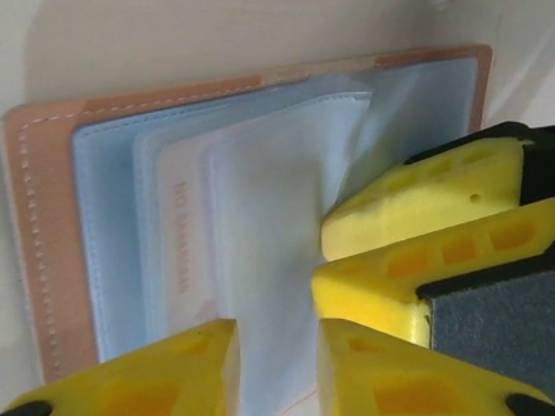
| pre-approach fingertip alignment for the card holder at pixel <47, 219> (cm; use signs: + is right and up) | [-4.8, +1.3] |
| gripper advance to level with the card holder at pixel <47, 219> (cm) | 2.0 |
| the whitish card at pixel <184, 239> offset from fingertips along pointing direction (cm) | 3.5 |
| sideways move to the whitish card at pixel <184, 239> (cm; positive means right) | -2.3 |
